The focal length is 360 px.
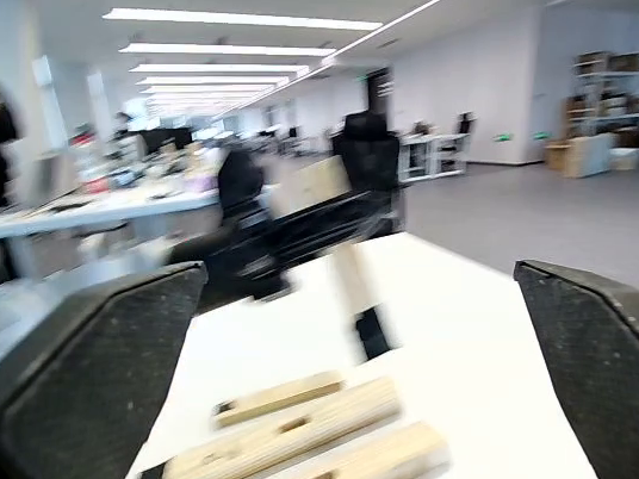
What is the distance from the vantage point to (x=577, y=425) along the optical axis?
0.068 meters

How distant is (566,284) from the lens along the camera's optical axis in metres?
0.071

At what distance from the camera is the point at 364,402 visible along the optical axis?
35.1cm

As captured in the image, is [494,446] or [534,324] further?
[494,446]

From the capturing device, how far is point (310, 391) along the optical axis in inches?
15.29

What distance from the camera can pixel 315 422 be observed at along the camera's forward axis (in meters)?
0.334

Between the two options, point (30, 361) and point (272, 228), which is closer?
point (30, 361)

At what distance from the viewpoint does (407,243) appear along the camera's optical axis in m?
0.835

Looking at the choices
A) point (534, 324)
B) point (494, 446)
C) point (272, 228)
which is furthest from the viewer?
point (494, 446)

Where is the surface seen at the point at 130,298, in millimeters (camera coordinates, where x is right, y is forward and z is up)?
(-36, 73, -11)

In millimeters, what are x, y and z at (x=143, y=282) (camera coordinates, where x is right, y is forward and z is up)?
(-36, 78, -9)

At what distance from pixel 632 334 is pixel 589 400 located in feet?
0.058

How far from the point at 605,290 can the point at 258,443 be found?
331 mm

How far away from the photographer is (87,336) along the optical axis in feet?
0.203

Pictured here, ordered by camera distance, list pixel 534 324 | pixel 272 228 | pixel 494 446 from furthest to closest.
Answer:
pixel 494 446 > pixel 272 228 > pixel 534 324

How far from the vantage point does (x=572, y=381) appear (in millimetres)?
69

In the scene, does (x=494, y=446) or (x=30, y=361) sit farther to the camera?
(x=494, y=446)

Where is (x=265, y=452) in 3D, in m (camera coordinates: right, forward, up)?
(-0.047, 0.314, -0.185)

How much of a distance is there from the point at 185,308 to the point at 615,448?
9.3 centimetres

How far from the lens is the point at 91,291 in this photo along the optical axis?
0.237 ft

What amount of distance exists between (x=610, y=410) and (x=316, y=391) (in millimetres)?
362

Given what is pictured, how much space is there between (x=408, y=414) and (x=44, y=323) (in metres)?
0.354

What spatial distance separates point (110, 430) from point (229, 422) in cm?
34.1
